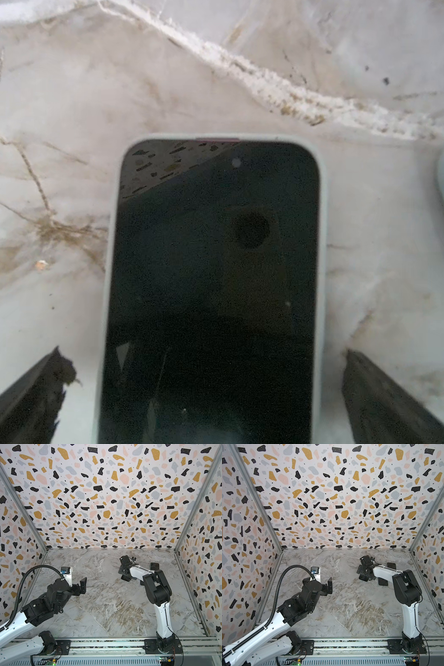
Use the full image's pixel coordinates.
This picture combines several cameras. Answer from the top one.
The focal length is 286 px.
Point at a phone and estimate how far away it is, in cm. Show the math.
Pixel: (213, 284)
Edge pixels: (105, 294), (324, 307)
Apparent span = sqrt((324 - 105)**2 + (307 - 294)**2) = 219 px
True span ~ 7.6 cm
Depth = focal length * true span / apparent span = 286 * 7.6 / 219 = 9.9 cm
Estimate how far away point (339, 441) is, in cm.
9.7
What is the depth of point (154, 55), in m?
0.12
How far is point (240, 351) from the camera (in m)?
0.10
